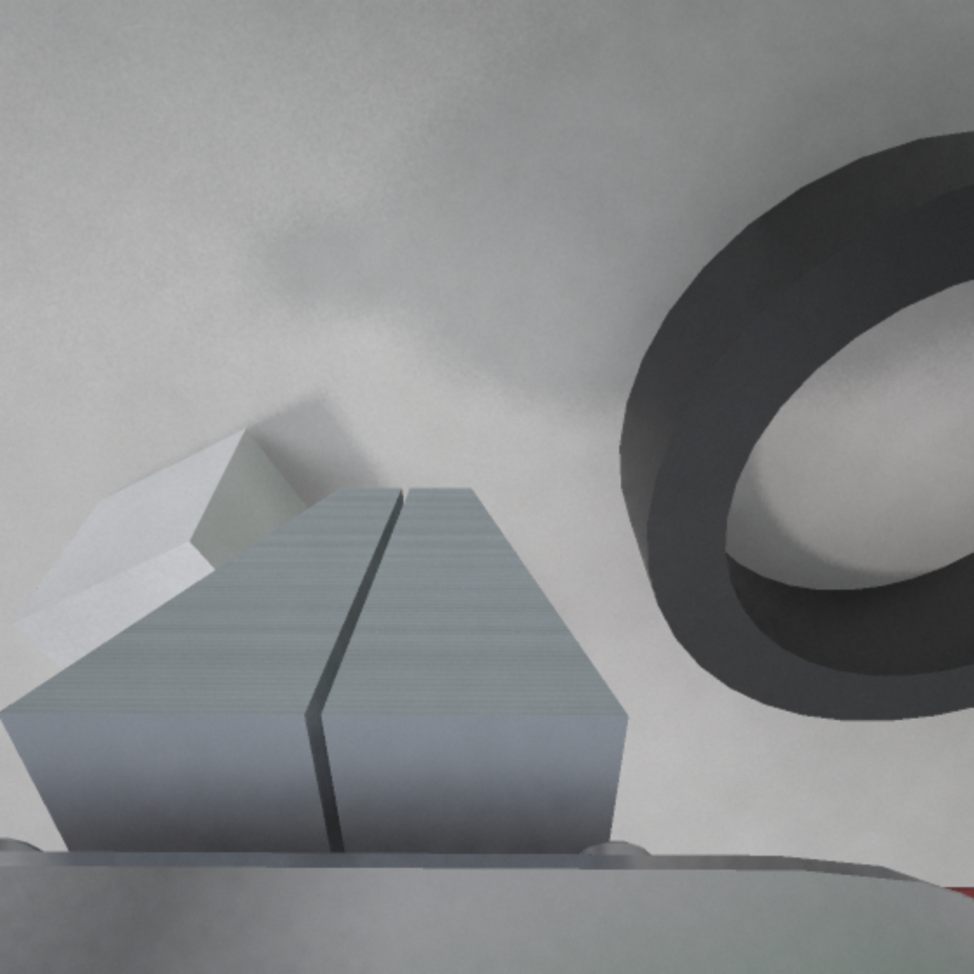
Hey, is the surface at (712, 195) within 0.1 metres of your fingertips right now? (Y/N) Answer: Y
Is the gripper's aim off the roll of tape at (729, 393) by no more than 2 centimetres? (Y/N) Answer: N
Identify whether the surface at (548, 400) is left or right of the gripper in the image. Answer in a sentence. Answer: To bring the tool in line with the surface at (548, 400), nudge it right.
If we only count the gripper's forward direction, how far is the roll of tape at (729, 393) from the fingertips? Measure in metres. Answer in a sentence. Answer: The fingertips would draw level with the roll of tape at (729, 393) after a forward move of 0.020 metres.
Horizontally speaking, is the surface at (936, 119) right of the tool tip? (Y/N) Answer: Y
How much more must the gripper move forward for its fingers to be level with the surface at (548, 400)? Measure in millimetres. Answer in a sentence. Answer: Moving straight along its axis, the tool tip reaches the level of the surface at (548, 400) after 43 millimetres.
